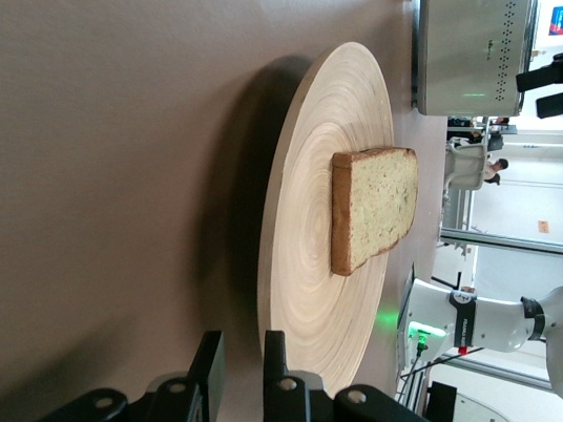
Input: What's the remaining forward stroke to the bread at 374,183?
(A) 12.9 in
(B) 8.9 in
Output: (B)
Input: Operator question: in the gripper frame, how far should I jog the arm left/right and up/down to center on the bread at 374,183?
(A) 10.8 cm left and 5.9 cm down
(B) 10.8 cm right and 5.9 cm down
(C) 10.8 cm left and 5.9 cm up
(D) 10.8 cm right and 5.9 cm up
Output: (D)
